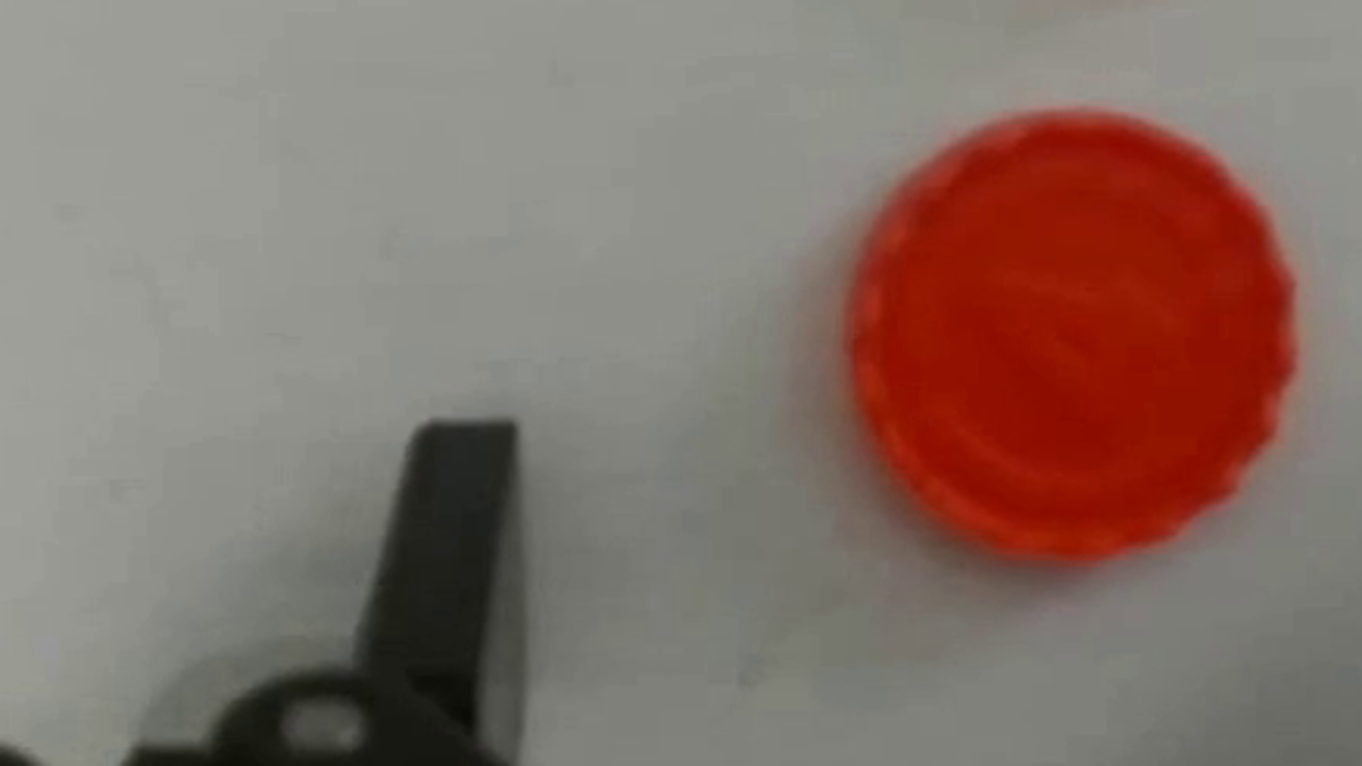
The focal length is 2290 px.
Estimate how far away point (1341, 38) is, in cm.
16.4
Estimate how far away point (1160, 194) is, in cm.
16.0
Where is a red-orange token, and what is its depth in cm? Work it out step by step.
Pixel: (1079, 284)
Endpoints: (899, 472), (1245, 196)
Apparent size = √((1245 − 899)² + (472 − 196)²) = 443 px
Actual size ≈ 3.1 cm
Depth = focal length × actual size ÷ apparent size = 2290 × 3.1 ÷ 443 = 16.0 cm
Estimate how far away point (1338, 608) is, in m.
0.170
